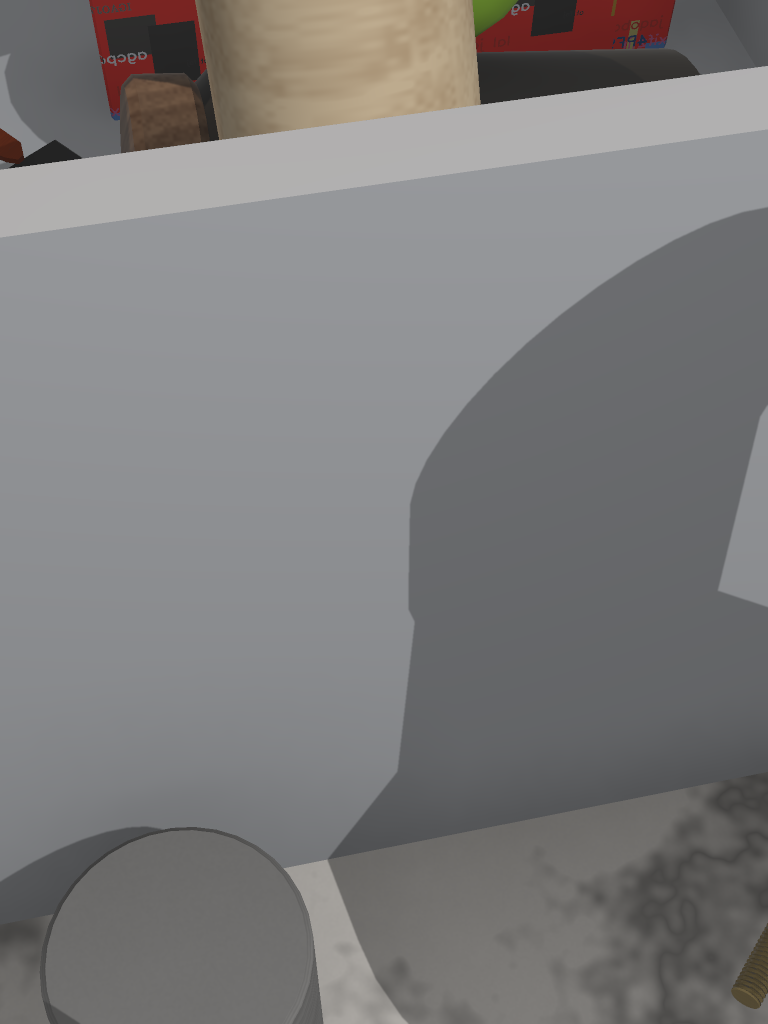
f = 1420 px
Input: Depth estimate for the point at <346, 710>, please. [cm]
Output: 23.9 centimeters
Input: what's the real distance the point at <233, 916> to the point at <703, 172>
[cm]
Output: 13.9 centimeters
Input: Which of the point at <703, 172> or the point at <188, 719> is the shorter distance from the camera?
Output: The point at <703, 172>
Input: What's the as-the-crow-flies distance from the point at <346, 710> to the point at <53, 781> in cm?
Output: 5.0 centimeters
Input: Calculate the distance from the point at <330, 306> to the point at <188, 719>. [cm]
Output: 9.2 centimeters
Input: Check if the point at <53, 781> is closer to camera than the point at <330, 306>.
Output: No
